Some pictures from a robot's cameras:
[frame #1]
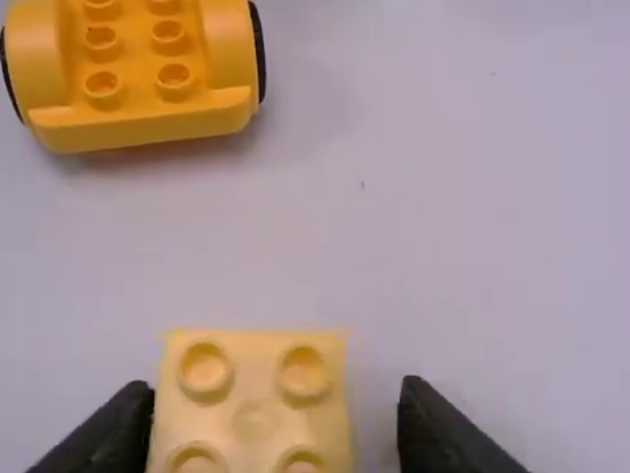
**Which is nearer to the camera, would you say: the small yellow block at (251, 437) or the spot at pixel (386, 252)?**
the small yellow block at (251, 437)

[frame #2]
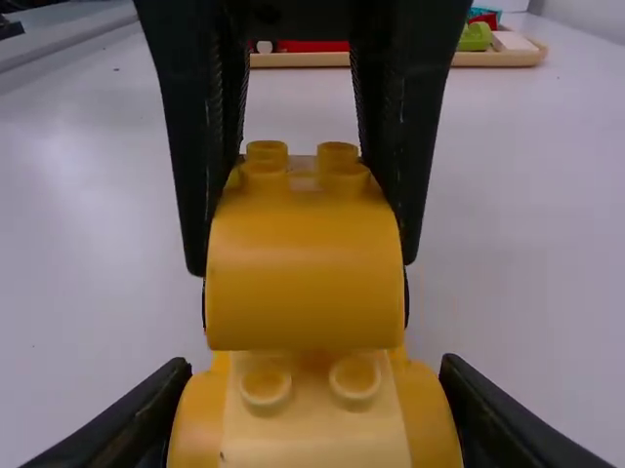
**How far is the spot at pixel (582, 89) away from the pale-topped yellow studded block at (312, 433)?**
38.5 centimeters

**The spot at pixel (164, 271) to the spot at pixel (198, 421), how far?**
9.7 centimeters

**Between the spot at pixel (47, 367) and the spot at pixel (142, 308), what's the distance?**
3.3 centimeters

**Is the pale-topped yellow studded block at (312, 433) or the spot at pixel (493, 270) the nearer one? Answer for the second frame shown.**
the pale-topped yellow studded block at (312, 433)

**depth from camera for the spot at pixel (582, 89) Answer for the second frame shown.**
32.7 centimeters

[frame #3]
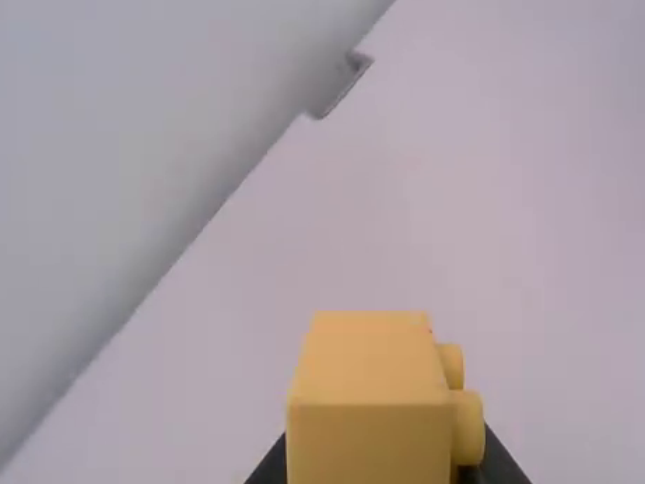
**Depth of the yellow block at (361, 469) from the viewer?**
6.0 centimeters

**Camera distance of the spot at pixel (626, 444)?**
21.6 centimeters

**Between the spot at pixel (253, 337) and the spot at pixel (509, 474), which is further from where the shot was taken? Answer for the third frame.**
the spot at pixel (253, 337)

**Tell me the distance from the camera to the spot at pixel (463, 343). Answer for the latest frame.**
27.9 centimeters

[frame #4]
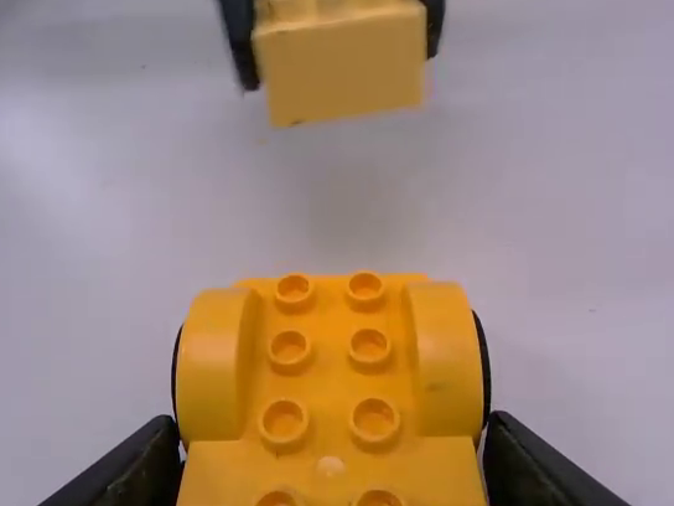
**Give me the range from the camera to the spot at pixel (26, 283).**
15.3 centimeters

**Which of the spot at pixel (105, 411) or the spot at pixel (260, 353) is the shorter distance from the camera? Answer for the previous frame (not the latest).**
the spot at pixel (260, 353)

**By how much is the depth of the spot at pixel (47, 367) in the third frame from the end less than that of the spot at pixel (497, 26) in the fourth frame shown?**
15.5 centimeters

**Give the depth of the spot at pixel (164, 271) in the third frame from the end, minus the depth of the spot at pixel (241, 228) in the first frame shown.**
2.9 centimeters

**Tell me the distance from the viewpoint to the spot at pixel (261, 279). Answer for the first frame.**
12.1 centimeters

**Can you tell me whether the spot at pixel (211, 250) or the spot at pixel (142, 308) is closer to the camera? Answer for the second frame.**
the spot at pixel (211, 250)

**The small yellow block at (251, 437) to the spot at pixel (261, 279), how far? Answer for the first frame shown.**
4.6 centimeters

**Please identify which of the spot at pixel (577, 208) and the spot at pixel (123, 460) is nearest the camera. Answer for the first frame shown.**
the spot at pixel (123, 460)

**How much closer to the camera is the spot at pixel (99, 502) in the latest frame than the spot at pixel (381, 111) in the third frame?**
33.4 centimeters

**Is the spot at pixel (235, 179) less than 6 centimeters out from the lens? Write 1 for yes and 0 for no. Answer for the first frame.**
0

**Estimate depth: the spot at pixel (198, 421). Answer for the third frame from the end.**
7.0 centimeters

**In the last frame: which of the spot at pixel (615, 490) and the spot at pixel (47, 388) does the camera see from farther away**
the spot at pixel (47, 388)

